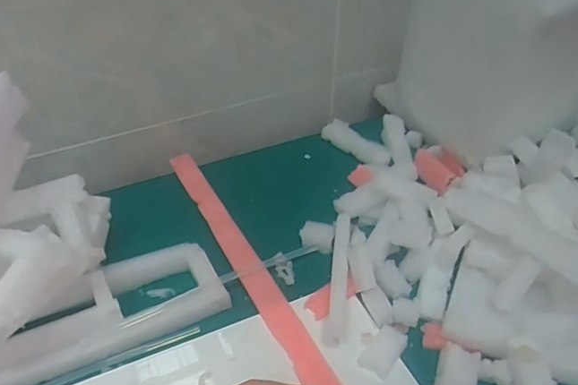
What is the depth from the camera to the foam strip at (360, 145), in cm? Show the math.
Edge pixels: (325, 126), (389, 164)
Real size across the view ≈ 10.7 cm
Apparent size = √((389 − 325)² + (164 − 126)²) = 74 px
Focal length ≈ 500 px
Distance from the camera = focal length × real size ÷ apparent size = 500 × 10.7 ÷ 74 = 72.3 cm
